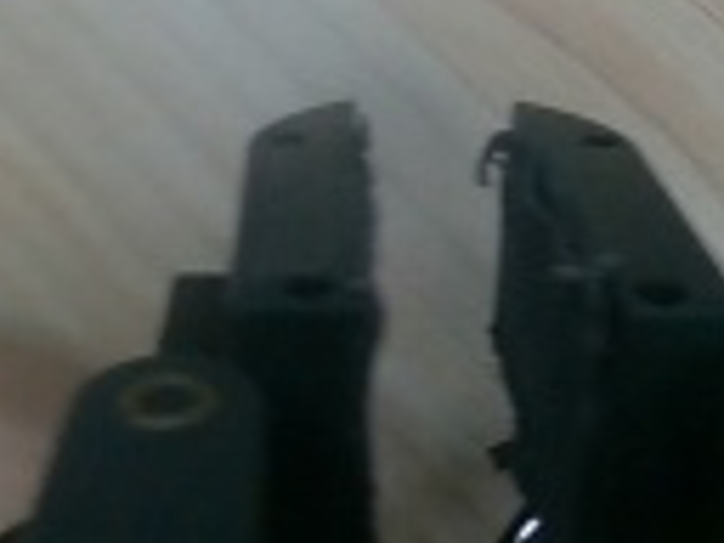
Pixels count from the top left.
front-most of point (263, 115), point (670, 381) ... point (670, 381)
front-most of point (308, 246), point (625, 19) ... point (308, 246)
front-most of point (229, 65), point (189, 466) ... point (189, 466)
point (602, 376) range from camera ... 0.078m
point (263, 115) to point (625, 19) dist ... 0.048m
